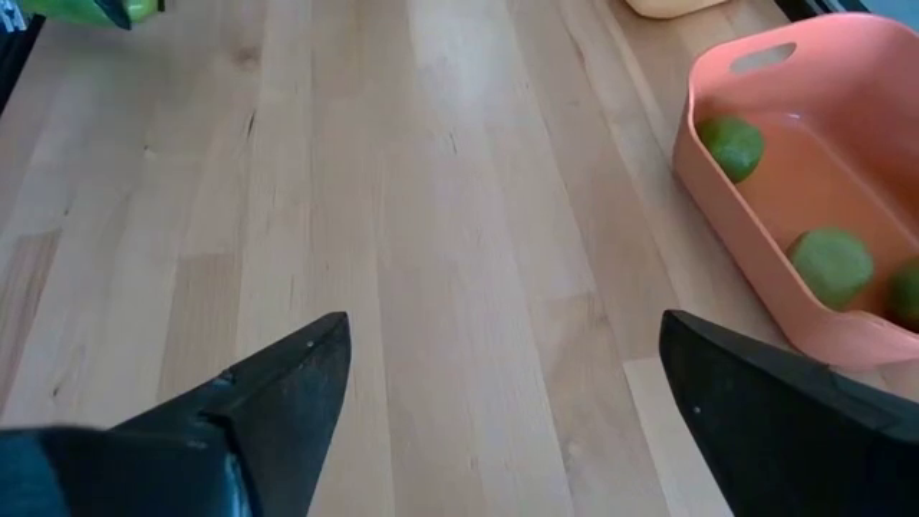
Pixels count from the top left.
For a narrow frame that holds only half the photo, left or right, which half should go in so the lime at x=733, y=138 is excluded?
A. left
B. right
A
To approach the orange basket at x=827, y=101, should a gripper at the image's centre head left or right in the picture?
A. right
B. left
A
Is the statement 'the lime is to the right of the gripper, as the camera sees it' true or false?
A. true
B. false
A
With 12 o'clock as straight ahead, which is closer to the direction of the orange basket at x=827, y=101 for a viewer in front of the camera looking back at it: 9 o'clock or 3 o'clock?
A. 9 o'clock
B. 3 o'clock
A
